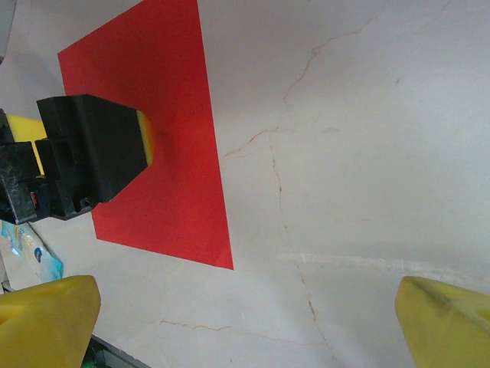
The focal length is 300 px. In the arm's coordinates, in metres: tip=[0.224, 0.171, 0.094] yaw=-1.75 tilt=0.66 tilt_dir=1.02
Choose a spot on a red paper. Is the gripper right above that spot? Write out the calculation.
Red paper: pixel (142, 61)
Spot straight below the gripper: (339, 217)
Error right in the picture ≈ -0.157 m
Error up in the picture ≈ 0.091 m
Picture right, in the arm's axes = (cos(yaw), sin(yaw)) = (cos(-1.75), sin(-1.75)) = (-0.178, -0.984)
Picture up, in the arm's axes = (-sin(yaw), cos(yaw)) = (0.984, -0.178)
Move = error right · picture right + error up · picture up = -0.157 · (-0.178, -0.984) + 0.091 · (0.984, -0.178) = (0.117, 0.138) m
Target = tip + move = (0.224, 0.171) + (0.117, 0.138) = (0.341, 0.309) m
Distance to move = √(0.117² + 0.138²) = 0.181 m
Lined up (within 0.02 m)? 0.181 ≥ 0.02, so no
